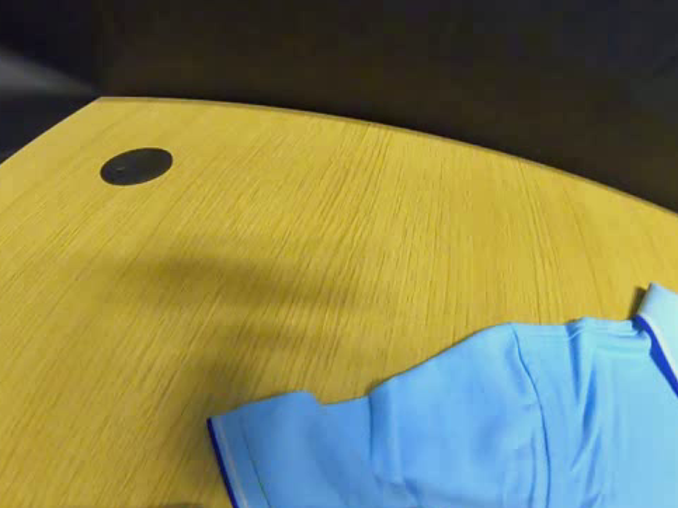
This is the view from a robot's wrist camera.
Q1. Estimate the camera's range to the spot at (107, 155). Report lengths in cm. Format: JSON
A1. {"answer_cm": 31.4}

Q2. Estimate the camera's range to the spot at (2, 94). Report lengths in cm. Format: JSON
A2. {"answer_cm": 33.0}

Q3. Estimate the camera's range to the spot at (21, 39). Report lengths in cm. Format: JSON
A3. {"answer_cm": 29.3}

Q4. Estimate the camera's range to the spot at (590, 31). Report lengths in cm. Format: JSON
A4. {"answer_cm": 23.6}

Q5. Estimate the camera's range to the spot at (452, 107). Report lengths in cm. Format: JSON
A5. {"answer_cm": 34.7}

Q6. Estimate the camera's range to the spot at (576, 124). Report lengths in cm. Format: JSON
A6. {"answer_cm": 32.0}

